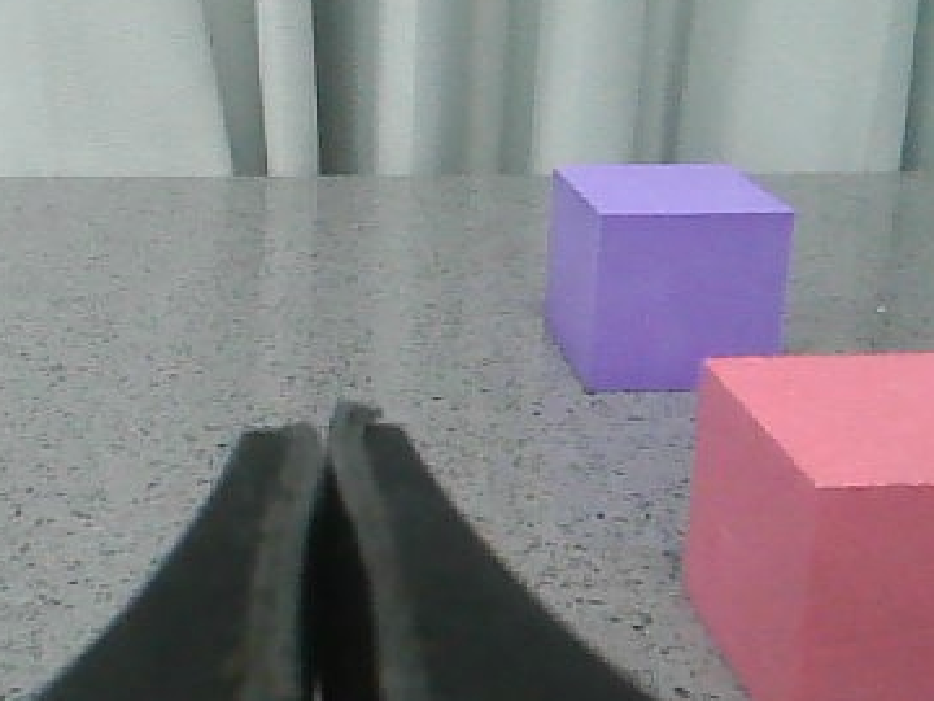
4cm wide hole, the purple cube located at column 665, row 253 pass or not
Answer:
No
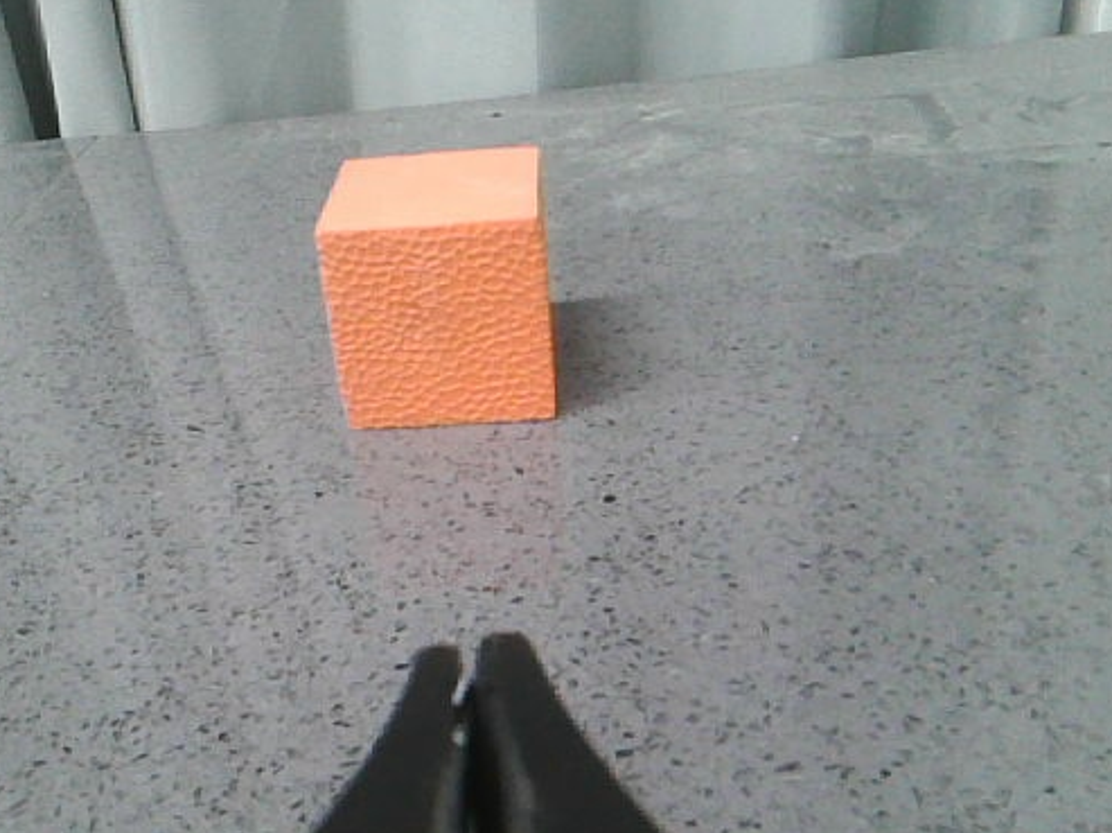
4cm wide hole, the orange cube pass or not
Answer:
No
